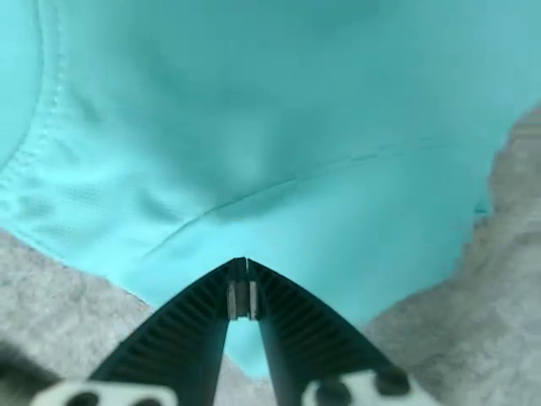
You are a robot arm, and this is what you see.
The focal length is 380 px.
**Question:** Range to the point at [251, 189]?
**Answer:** 14.1 centimeters.

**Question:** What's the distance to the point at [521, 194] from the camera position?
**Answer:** 14.8 centimeters.

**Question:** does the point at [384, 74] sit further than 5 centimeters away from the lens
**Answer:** Yes.

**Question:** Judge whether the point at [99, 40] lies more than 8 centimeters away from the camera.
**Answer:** Yes.

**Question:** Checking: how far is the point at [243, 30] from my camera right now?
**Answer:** 11.6 centimeters.

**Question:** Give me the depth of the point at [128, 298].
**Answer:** 16.2 centimeters.

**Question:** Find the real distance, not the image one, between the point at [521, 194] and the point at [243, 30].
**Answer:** 12.0 centimeters.

